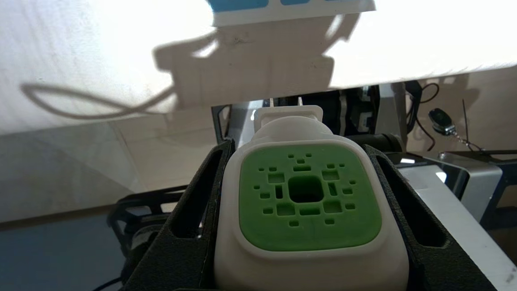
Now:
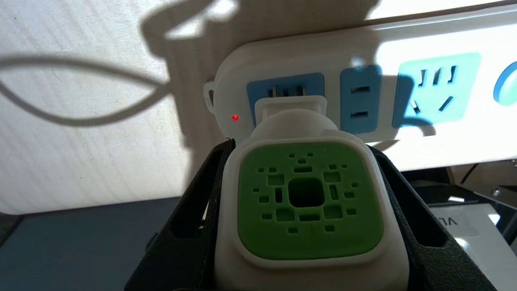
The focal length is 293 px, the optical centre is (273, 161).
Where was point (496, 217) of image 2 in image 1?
[443, 175]
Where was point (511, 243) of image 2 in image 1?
[461, 199]
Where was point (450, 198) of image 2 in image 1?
[402, 160]
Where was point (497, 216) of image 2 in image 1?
[443, 174]
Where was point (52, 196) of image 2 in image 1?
[8, 108]
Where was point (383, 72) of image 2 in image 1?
out of view
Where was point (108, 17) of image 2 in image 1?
out of view
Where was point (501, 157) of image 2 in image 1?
[425, 70]
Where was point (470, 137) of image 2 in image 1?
[395, 44]
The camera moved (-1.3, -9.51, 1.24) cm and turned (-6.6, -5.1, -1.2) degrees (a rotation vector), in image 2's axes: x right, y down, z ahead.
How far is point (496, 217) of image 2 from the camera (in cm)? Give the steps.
Same point in image 1: (443, 175)
Lens distortion: small
With the camera's turn undone = (443, 175) rotated by (6.6, 5.1, 1.2) degrees = (480, 145)
Shift in y = 145 - 217 = -72 px
Pixels from centre = 145 - 161 = -16 px
Depth = (focal length · move down - pixels from centre · move ahead) / shift = (293 · (-9.51) - (-16) · 1.24) / (-72) = (-2786.43 - (-19.84)) / (-72) = -2766.59 / (-72) = 38.4 cm
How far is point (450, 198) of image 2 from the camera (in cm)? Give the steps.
Same point in image 1: (402, 160)
Lens distortion: small
With the camera's turn undone = (402, 160) rotated by (6.6, 5.1, 1.2) degrees = (436, 128)
Shift in y = 128 - 198 = -70 px
Pixels from centre = 128 - 161 = -33 px
Depth = (focal length · move down - pixels from centre · move ahead) / shift = (293 · (-9.51) - (-33) · 1.24) / (-70) = (-2786.43 - (-40.92)) / (-70) = -2745.51 / (-70) = 39.2 cm
